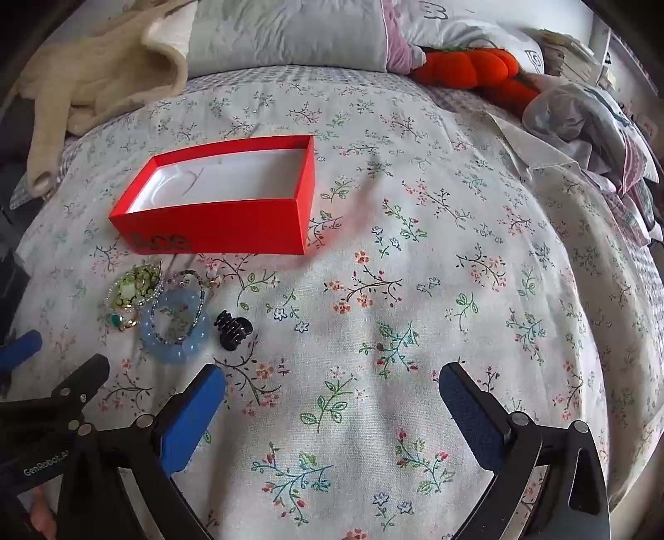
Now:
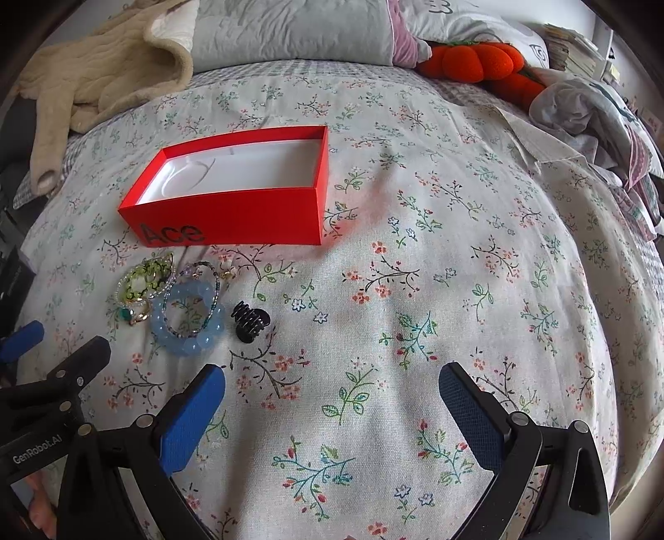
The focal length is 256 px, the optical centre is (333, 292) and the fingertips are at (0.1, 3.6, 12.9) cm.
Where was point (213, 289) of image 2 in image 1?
[198, 298]
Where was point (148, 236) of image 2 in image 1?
[138, 243]
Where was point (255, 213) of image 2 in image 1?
[239, 223]
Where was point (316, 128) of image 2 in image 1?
[302, 137]
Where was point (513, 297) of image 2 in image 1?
[498, 306]
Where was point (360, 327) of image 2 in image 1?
[340, 337]
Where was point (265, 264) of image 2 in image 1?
[249, 274]
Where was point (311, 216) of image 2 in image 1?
[293, 226]
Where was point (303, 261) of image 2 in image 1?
[286, 271]
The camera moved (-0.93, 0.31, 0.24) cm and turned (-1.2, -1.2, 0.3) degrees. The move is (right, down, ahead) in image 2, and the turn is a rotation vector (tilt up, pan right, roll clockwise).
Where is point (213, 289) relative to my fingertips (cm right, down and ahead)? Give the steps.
Match in image 1: (198, 298)
Lens distortion: too large to triangulate
Depth ≈ 17.2 cm
Right of the camera ≈ -8.7 cm
Down from the camera ≈ -0.2 cm
Offset = (right, down, depth) − fingertips = (-8.7, -0.2, 17.2) − (0.1, 3.6, 12.9) = (-8.8, -3.8, 4.3) cm
Between the fingers? no
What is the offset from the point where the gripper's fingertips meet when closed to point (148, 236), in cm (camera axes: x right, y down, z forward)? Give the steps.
Match in image 1: (138, 243)
Lens distortion: too large to triangulate
Depth ≈ 18.6 cm
Right of the camera ≈ -17.0 cm
Down from the camera ≈ -5.2 cm
Offset = (right, down, depth) − fingertips = (-17.0, -5.2, 18.6) − (0.1, 3.6, 12.9) = (-17.1, -8.8, 5.7) cm
Between the fingers? no
